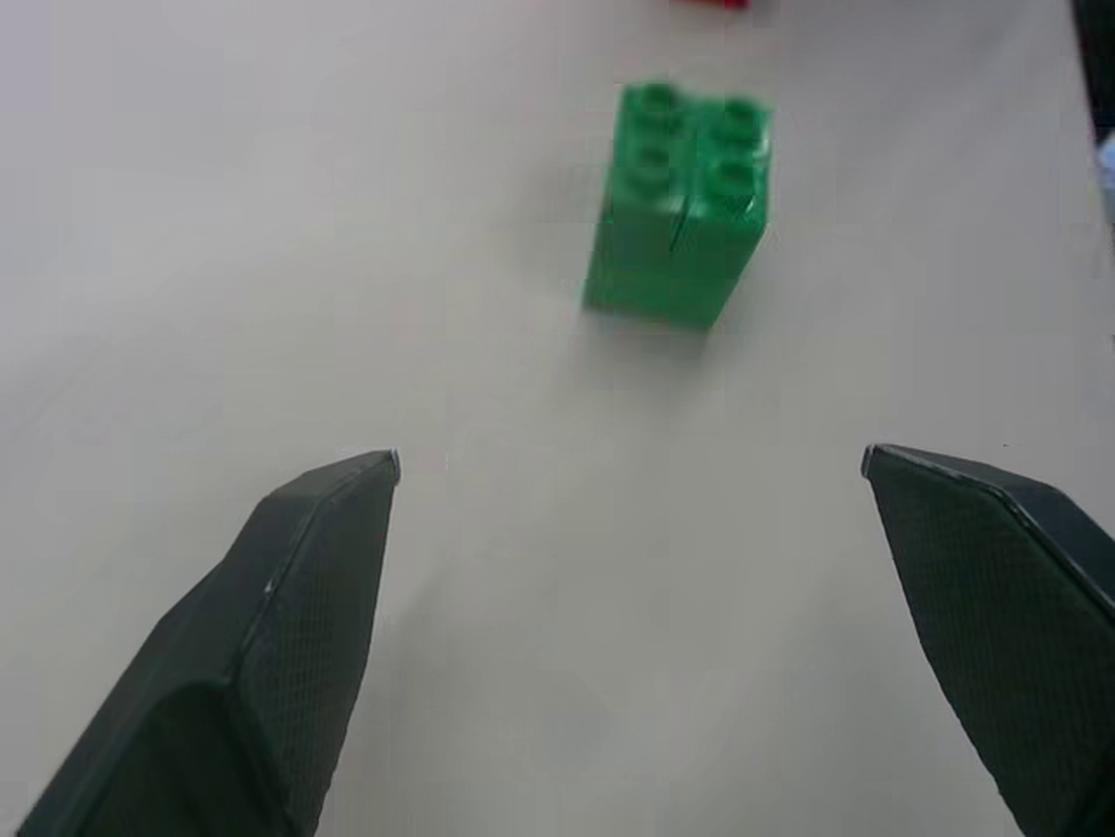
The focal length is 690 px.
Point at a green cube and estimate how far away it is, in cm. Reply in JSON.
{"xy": [676, 204], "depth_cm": 13.2}
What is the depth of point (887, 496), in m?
0.097
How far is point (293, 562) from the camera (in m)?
0.065
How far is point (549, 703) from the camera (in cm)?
11.8
